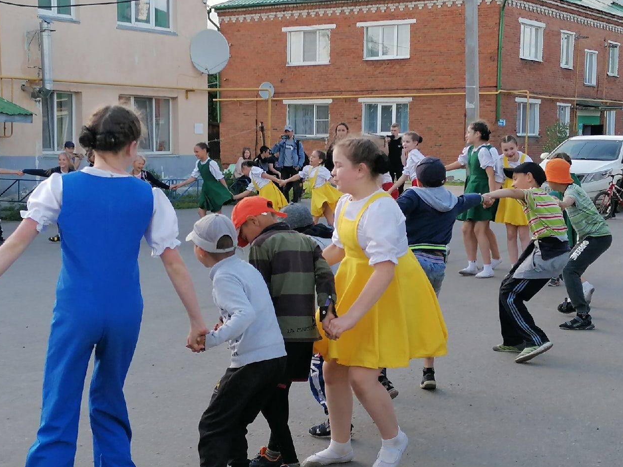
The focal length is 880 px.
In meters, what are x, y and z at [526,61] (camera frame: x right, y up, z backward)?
(8.75, 6.98, -36.36)

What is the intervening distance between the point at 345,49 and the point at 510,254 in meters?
26.4

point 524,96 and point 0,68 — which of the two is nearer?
point 0,68

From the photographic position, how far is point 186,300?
3.67m

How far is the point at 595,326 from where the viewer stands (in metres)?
8.55

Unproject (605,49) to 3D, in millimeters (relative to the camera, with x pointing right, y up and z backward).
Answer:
(14017, 8789, -42820)

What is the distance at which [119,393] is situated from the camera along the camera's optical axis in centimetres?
368

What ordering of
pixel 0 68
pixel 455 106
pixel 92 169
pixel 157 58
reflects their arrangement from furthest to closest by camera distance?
1. pixel 455 106
2. pixel 157 58
3. pixel 0 68
4. pixel 92 169

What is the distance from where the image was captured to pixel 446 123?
34982mm

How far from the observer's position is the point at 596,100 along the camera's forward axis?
42.5 m

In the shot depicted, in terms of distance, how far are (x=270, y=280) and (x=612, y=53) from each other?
142 feet

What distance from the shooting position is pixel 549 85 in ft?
126

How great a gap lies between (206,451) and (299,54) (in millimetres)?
34840

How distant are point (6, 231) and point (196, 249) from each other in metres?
13.6

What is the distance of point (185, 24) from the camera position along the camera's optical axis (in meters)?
24.0

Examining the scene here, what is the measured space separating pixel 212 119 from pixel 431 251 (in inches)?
1553

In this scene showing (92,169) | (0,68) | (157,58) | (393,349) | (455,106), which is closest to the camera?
(92,169)

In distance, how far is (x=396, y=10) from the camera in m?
35.5

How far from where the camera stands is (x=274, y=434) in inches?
173

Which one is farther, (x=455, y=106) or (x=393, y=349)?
(x=455, y=106)

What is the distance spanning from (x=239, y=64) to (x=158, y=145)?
15924 millimetres

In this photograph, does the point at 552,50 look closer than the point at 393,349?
No

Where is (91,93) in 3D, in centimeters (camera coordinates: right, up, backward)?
(-542, 344, -2158)
